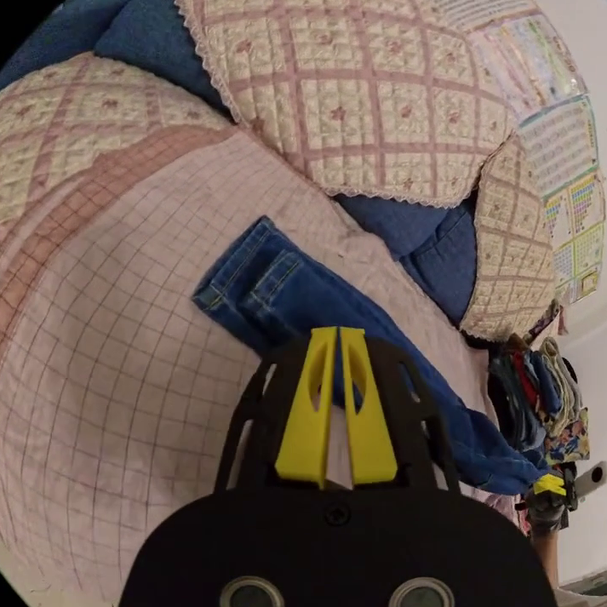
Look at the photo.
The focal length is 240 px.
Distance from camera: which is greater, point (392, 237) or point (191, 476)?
point (392, 237)
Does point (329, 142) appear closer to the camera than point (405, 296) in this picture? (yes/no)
yes
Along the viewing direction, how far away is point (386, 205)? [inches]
around 22.1 inches
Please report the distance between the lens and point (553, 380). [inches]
around 22.8 inches
